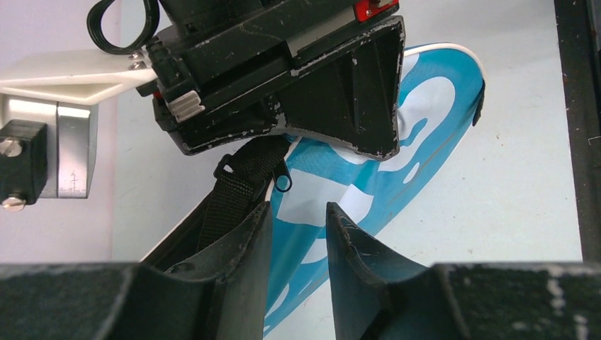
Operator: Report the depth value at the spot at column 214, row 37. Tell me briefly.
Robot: Estimated at 3.5 inches.
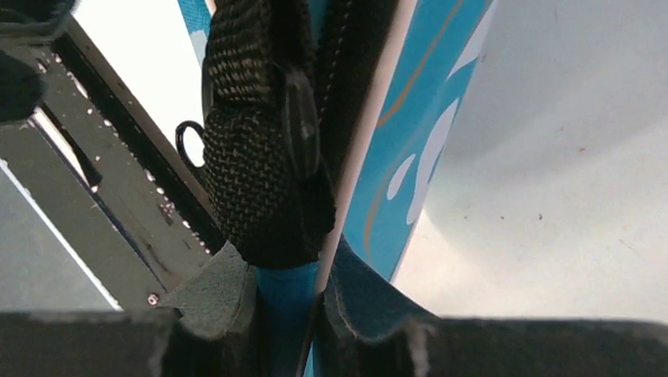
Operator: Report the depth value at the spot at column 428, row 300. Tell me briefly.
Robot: Estimated at 13.4 inches.
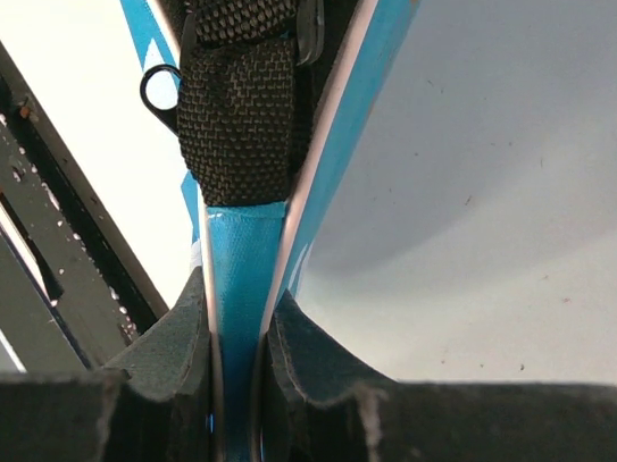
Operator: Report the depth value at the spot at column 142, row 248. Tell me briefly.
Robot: Estimated at 13.7 inches.
